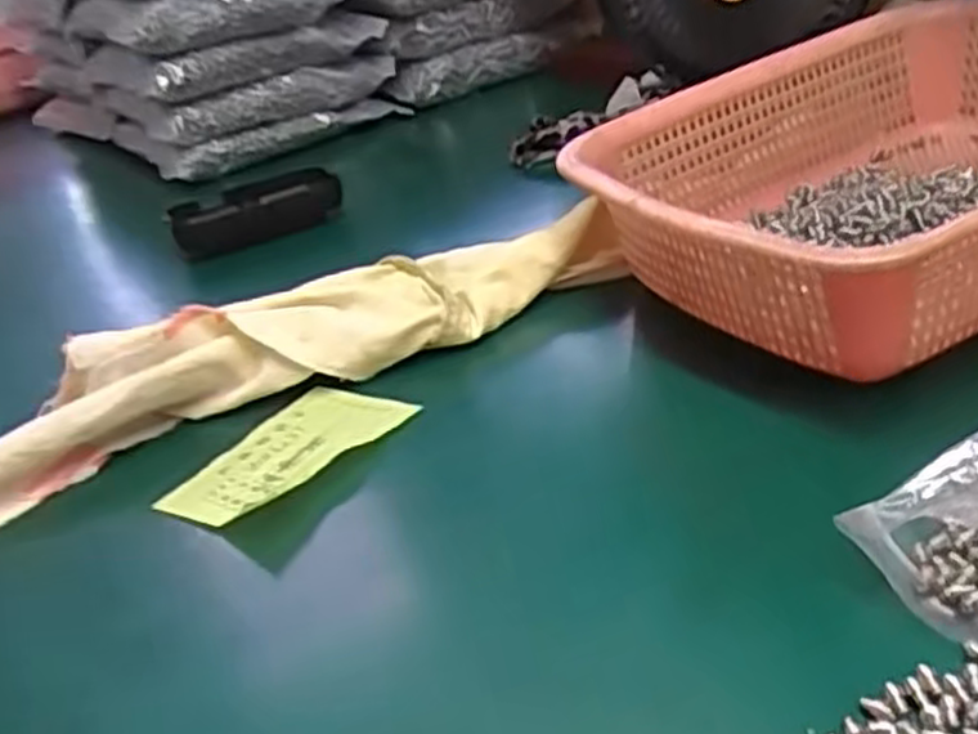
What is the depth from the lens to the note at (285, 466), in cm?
41.0
